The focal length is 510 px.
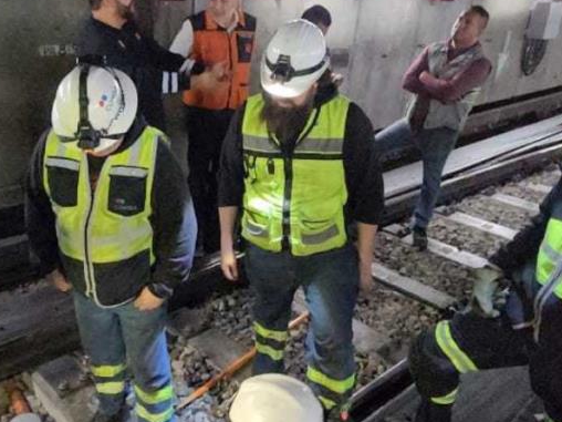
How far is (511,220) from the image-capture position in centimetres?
678

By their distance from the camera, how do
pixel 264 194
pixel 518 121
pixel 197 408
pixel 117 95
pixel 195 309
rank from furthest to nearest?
pixel 518 121 → pixel 195 309 → pixel 197 408 → pixel 264 194 → pixel 117 95

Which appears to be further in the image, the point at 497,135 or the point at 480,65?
the point at 497,135

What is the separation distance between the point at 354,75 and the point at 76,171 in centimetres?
681

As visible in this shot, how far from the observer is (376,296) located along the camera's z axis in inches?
190

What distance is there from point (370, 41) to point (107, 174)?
7.00 meters

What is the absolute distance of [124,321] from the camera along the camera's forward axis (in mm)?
2538

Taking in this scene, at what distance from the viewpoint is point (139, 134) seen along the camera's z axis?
2.28m

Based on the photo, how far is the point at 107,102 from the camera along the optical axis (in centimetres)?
208

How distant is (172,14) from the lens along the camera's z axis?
522 cm

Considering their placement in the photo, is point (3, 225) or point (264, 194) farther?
point (3, 225)

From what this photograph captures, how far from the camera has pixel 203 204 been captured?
516 cm

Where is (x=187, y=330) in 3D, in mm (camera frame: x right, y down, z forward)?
(-745, 935, 3953)

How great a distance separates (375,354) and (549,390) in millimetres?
1656

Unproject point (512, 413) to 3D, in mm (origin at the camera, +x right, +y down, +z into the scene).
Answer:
(1441, 1293, 3555)

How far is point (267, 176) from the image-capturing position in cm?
269

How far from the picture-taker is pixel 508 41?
1212 cm

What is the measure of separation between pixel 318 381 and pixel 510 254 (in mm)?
1258

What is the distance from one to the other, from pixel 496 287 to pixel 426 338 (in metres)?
0.44

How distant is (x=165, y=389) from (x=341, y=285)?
3.62 feet

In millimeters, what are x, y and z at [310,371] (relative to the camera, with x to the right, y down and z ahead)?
(156, 964, 3153)

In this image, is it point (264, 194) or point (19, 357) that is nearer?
point (264, 194)

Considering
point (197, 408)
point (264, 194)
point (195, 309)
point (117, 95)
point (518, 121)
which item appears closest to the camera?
point (117, 95)
